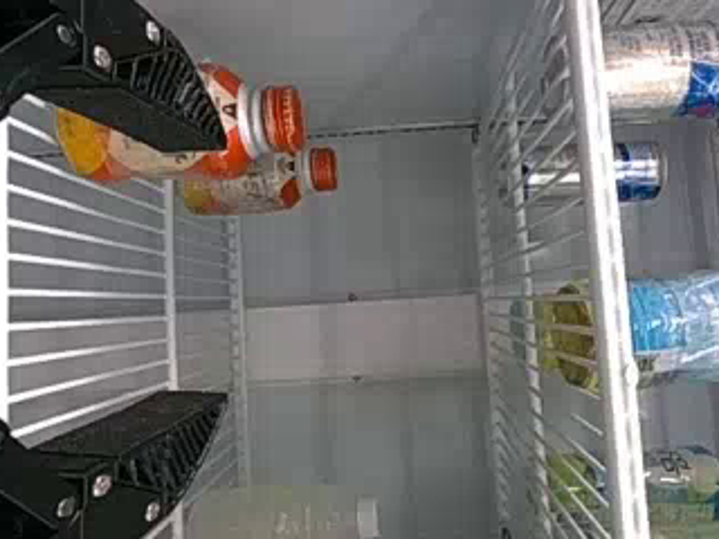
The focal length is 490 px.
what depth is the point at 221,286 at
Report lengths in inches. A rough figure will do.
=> 22 inches.
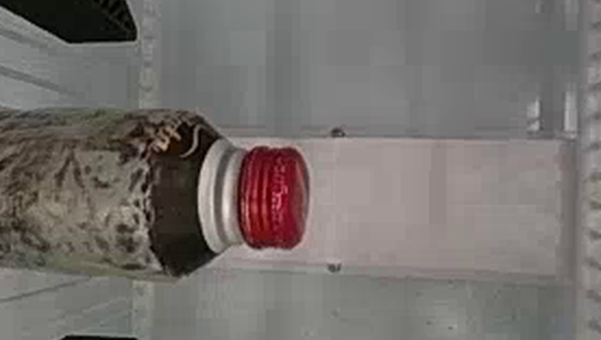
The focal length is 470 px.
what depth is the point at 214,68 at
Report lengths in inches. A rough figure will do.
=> 13 inches.
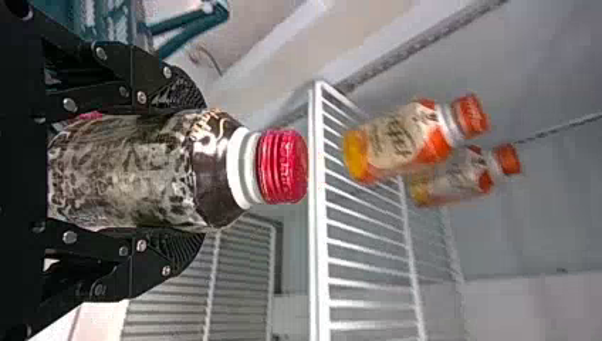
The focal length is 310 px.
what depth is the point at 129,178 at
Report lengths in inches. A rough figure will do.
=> 5 inches.
